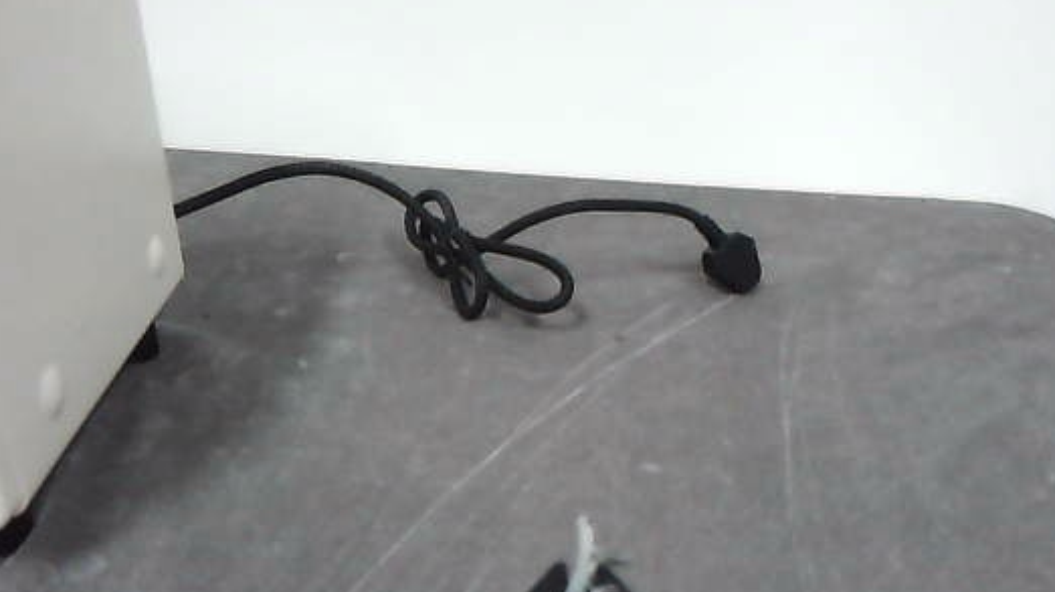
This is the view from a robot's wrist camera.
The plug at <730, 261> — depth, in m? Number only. 0.548
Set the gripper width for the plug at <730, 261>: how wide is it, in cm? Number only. 3.1
